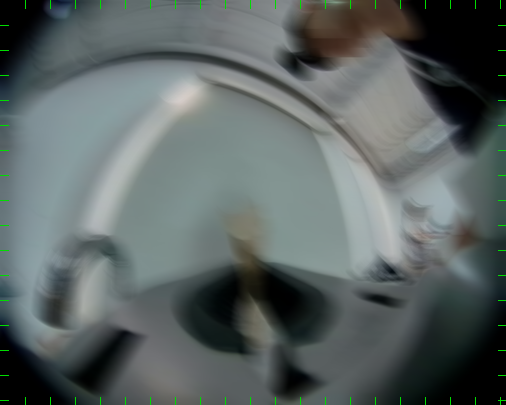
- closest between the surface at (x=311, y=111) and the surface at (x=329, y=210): surface at (x=329, y=210)
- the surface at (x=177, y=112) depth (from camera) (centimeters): 56.4
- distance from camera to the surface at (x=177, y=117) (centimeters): 55.3
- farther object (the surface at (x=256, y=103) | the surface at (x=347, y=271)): surface at (x=256, y=103)
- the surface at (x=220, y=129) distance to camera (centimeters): 64.1
